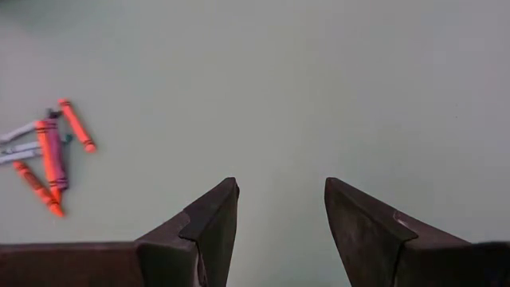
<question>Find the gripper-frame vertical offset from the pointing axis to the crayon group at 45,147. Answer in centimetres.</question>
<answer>Down by 3.9 cm</answer>
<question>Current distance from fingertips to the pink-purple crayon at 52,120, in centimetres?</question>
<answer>29.6 cm</answer>
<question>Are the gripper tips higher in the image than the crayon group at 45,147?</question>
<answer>No</answer>
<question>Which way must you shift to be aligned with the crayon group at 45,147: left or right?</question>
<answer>Left</answer>
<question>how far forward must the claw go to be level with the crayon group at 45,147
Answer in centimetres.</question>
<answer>15.6 cm</answer>
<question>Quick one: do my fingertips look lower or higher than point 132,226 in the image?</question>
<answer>Higher</answer>
